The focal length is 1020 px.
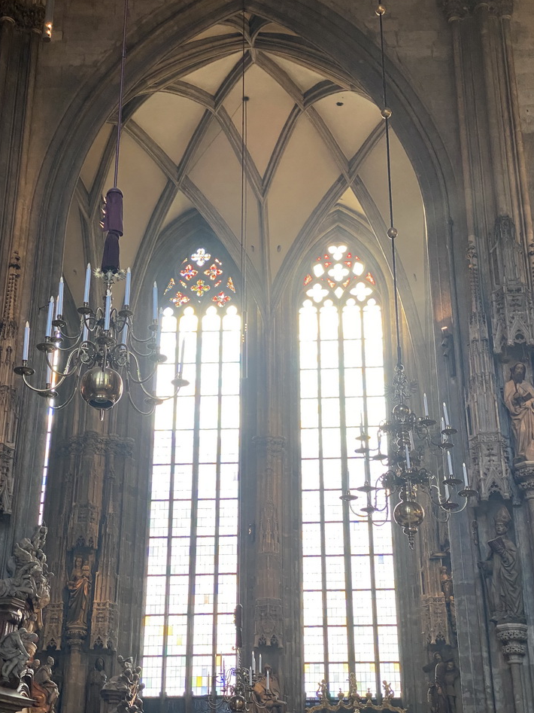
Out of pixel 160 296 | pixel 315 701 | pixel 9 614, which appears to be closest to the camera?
pixel 9 614

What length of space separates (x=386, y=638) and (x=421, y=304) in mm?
7142

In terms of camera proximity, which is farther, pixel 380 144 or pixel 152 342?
pixel 380 144

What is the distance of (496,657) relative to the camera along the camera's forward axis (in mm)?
12893

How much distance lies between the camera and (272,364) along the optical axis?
2278 centimetres

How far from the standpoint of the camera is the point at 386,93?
55.9ft

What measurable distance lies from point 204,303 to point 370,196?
4.69 m

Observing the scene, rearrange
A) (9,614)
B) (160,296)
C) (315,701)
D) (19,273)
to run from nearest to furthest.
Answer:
(9,614) → (19,273) → (315,701) → (160,296)

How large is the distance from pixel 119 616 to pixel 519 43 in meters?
13.1

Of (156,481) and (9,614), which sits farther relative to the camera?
(156,481)

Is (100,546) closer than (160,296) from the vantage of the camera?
Yes

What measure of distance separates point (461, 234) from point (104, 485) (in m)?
9.60

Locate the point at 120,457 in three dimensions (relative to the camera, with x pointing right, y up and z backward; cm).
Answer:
(-312, -215, -2181)

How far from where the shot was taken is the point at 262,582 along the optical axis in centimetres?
2026

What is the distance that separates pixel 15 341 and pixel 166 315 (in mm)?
9746

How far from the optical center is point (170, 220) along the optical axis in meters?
24.7

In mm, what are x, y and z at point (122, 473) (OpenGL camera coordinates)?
(-3068, -2486, -21670)

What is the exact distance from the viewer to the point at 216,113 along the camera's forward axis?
2207 cm

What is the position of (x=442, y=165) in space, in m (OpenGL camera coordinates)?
(2.78, 3.02, -16.19)

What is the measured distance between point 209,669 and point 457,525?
8637 millimetres

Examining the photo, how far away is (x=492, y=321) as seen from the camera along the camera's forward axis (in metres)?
14.5

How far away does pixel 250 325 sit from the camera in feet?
77.3

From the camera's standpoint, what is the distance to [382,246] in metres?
23.1
